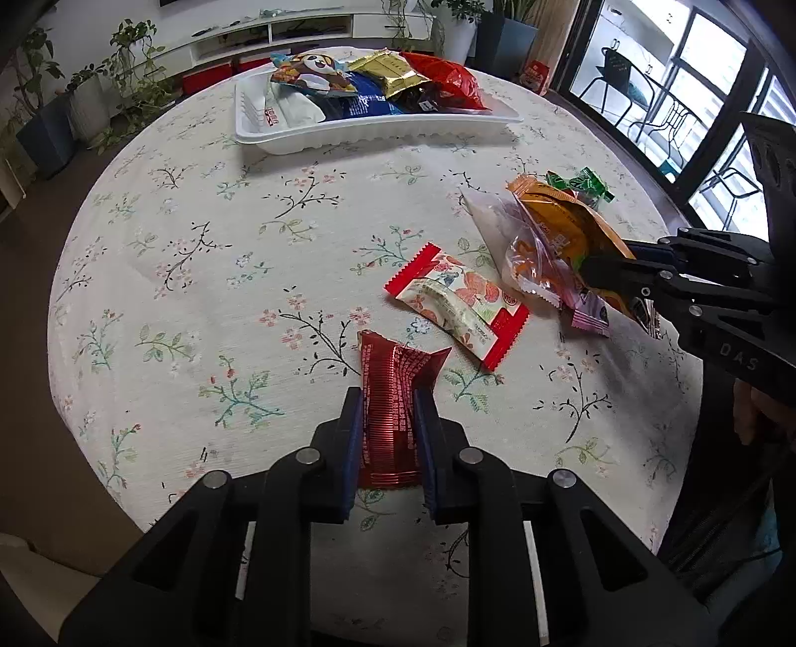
Q1. Suppose the planner flips the frame vertically. Which side, left or right, holds the white tray at x=249, y=88?
A. left B. right
A1. A

Q2. If a crop mistakenly cut the part of the white tray at x=249, y=88 out of the photo, which half was removed, right or left?
A. left B. right
A2. A

